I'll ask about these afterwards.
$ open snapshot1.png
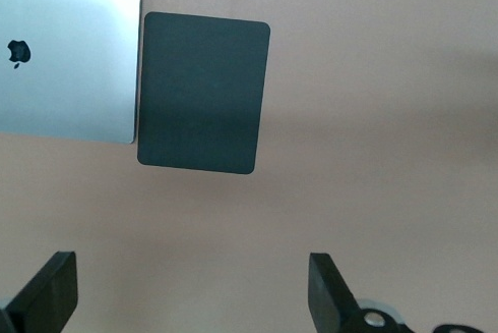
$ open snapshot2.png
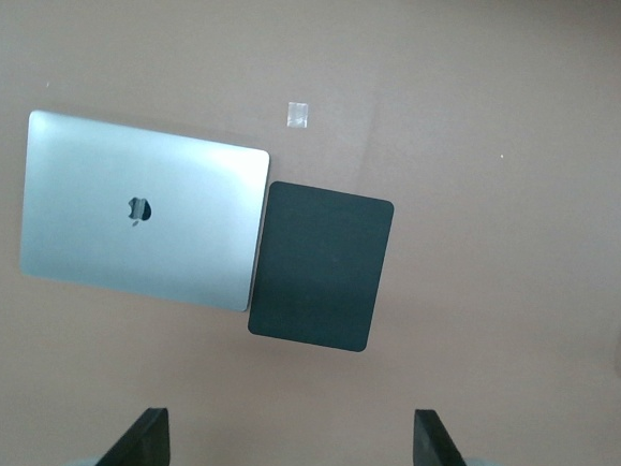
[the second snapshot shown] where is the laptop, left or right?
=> Left
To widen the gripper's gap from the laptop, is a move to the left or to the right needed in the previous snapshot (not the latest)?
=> Right
